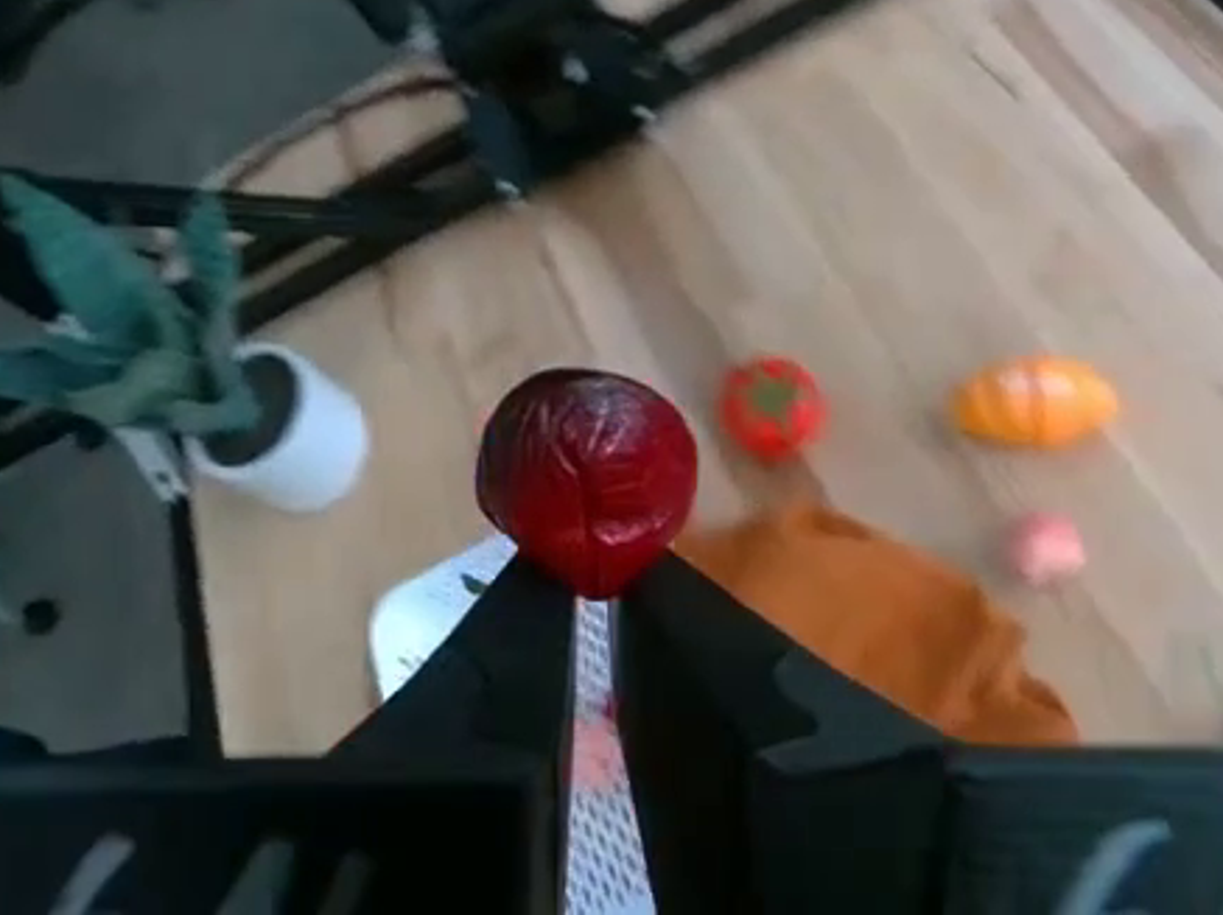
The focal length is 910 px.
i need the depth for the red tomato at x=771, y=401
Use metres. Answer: 0.478 m, roughly.
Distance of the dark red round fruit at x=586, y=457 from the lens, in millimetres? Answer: Approximately 93 mm.
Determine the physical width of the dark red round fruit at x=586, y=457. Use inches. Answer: 0.9 in
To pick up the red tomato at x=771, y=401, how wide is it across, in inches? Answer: Approximately 2.2 in.
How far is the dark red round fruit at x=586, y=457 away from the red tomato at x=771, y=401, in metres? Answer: It comes to 0.406 m.
